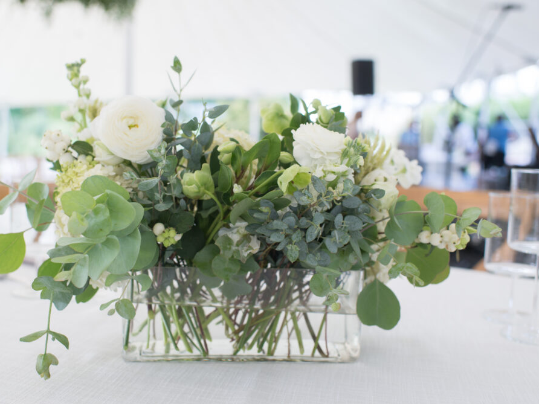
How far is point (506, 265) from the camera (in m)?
0.786
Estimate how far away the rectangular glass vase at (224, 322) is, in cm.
54.2
